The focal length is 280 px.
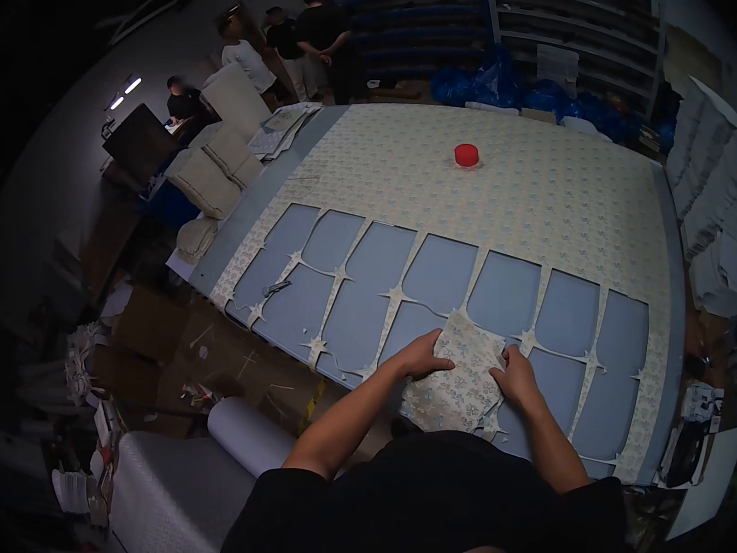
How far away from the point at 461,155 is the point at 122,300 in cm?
258.8

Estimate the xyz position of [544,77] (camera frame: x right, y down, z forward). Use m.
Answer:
(1.676, -1.879, 1.789)

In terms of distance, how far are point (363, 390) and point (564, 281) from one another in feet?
1.89

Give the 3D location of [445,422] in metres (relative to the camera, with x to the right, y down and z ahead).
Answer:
(0.170, 0.321, 0.547)

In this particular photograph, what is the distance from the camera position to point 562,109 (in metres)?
1.74

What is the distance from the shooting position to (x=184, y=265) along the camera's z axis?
1123 millimetres

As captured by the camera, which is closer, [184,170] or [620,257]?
[620,257]

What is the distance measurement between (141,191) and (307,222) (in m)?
2.21

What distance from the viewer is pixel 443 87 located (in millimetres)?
2316

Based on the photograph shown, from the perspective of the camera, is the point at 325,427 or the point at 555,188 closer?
the point at 325,427

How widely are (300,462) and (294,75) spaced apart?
3869 mm

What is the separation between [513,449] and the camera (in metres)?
0.49

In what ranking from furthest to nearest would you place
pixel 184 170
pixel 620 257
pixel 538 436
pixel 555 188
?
1. pixel 184 170
2. pixel 555 188
3. pixel 620 257
4. pixel 538 436

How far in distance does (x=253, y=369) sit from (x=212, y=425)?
555mm

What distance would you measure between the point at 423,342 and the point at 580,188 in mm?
736

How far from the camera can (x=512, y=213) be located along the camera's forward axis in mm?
750

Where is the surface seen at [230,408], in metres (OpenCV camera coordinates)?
(-0.831, 0.798, 1.429)

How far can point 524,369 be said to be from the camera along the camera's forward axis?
490 millimetres

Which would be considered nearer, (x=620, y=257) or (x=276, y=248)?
(x=620, y=257)

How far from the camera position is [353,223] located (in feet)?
2.96

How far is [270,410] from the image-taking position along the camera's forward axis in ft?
5.32

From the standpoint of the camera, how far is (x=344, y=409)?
17.18 inches

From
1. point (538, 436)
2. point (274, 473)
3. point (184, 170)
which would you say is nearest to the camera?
point (274, 473)
